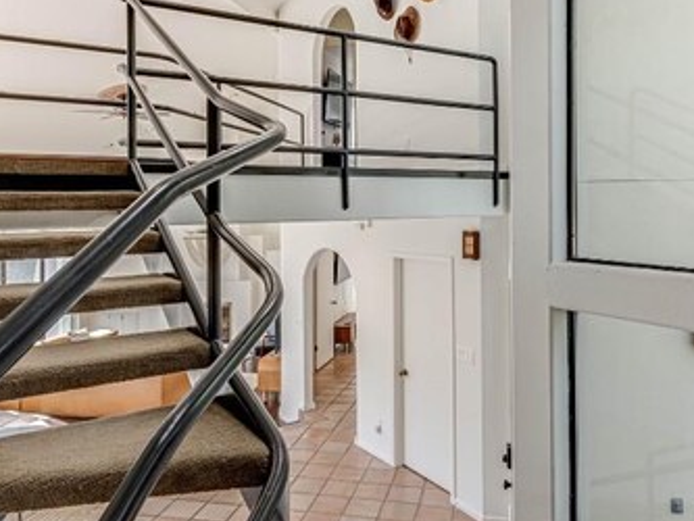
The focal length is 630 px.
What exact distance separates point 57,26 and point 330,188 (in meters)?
4.20

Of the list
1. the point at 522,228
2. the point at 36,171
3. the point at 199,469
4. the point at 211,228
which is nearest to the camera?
the point at 199,469

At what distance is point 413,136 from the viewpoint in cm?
566

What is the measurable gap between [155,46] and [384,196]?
13.6 ft

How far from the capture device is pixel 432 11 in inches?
210

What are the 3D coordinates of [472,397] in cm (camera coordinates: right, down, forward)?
(104, 111, 528)

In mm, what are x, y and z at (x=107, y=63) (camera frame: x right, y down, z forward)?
(-2594, -2149, 6673)

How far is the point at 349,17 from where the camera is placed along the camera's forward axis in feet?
22.5

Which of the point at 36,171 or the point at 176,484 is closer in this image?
the point at 176,484

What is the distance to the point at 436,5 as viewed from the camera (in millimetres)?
5288

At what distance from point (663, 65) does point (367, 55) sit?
4.16m

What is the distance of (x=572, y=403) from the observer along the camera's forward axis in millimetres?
2855

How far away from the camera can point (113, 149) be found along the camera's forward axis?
7163mm

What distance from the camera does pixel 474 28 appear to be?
4930 mm

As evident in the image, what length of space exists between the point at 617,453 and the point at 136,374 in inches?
86.7

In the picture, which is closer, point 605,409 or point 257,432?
point 257,432

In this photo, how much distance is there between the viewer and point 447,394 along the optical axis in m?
5.62

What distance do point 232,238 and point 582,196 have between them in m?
1.77

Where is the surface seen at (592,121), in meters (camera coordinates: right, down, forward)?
(1.09, -0.62, 2.71)

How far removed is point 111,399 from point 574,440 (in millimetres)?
7096

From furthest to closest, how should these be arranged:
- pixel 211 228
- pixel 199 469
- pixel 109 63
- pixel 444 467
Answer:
1. pixel 109 63
2. pixel 444 467
3. pixel 211 228
4. pixel 199 469

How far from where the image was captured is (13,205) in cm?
225

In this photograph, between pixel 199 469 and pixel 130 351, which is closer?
pixel 199 469
